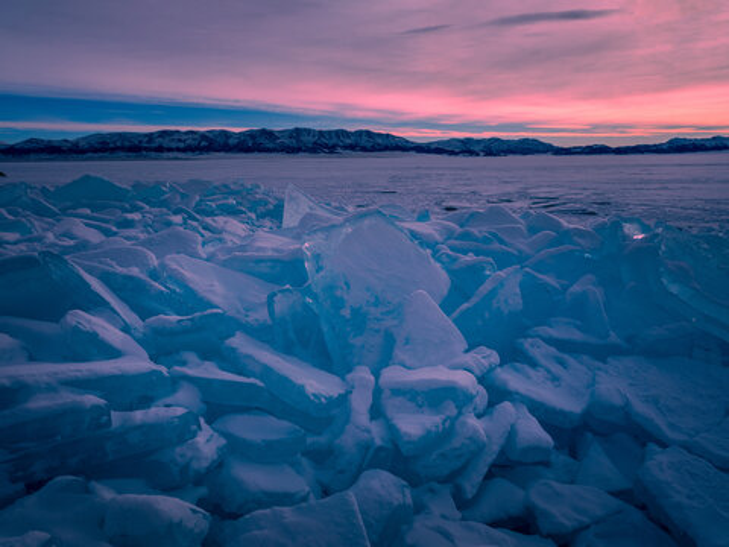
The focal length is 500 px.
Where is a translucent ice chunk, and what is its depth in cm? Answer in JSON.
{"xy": [366, 286], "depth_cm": 226.2}
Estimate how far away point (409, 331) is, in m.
2.103
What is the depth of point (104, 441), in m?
1.494
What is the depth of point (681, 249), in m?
2.814
